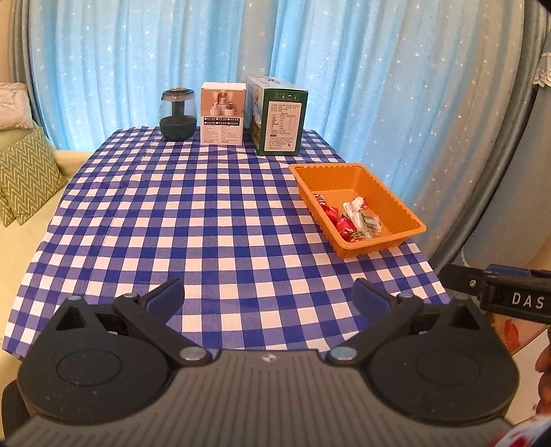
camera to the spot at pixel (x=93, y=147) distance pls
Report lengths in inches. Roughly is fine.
45 inches
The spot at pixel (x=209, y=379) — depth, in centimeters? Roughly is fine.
5 centimeters
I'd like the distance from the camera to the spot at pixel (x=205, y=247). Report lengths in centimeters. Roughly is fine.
44 centimeters
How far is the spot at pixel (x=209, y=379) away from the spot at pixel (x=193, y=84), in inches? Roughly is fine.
42 inches
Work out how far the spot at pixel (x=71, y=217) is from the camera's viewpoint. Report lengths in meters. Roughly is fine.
0.44 meters
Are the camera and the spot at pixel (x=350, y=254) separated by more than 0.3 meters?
yes
